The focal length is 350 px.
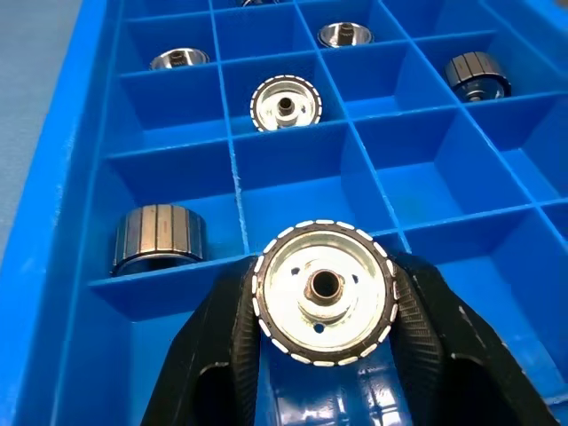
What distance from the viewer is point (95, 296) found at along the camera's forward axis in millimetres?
110

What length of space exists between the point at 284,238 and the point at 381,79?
14.3 centimetres

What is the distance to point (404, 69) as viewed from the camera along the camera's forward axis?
19.3 cm

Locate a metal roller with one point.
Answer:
(324, 288)

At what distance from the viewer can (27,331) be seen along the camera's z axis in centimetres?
8.0

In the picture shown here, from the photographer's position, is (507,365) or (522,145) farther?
(522,145)

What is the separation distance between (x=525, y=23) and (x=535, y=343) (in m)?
0.15

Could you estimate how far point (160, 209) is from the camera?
0.13 metres

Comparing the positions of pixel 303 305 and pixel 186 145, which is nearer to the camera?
pixel 303 305

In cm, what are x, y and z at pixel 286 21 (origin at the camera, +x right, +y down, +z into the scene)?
(0.1, -11.7, 20.6)

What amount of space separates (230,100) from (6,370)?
151 millimetres

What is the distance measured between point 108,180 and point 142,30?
0.357 feet

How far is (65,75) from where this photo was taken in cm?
14.0

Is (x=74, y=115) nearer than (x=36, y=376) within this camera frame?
No

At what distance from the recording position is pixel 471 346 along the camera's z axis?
0.211ft

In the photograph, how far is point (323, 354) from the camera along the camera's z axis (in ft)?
0.28

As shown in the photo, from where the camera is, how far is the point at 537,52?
0.552ft

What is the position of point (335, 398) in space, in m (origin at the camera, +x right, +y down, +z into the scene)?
(0.016, 0.058, 0.111)
